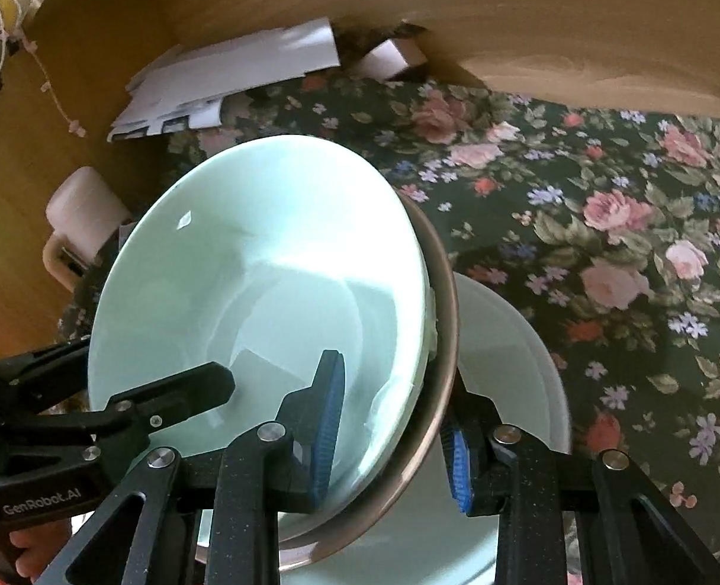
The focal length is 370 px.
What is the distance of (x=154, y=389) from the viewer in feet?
0.391

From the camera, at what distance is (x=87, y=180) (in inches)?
11.71

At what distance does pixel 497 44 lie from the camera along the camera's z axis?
29.8 centimetres

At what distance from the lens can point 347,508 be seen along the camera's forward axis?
8.0 centimetres

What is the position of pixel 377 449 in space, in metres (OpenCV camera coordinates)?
(0.004, 0.036, 0.078)

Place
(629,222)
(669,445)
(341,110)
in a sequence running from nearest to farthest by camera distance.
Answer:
1. (669,445)
2. (629,222)
3. (341,110)

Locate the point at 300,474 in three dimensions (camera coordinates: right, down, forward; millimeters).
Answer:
(-13, 39, 70)

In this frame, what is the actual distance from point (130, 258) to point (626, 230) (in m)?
0.310

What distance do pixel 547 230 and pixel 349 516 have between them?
234 mm

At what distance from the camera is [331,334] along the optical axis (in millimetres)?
143

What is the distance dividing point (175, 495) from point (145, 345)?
0.352 ft

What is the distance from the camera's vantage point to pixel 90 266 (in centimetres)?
31.7

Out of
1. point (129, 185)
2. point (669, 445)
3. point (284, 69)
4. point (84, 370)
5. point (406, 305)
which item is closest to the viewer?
point (406, 305)

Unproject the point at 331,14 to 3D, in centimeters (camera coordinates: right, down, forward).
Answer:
(-3.8, -31.8, 33.0)

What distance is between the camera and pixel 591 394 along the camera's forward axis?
0.513ft

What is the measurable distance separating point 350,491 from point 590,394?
0.475 ft

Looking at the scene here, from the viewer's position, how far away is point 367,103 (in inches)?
12.23

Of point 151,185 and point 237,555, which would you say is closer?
point 237,555

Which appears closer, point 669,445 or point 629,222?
point 669,445

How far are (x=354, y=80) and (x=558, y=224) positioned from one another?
0.220m

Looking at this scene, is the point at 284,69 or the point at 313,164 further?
the point at 284,69

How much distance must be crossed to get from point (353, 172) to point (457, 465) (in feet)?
0.309

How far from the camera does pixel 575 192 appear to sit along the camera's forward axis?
0.247 metres
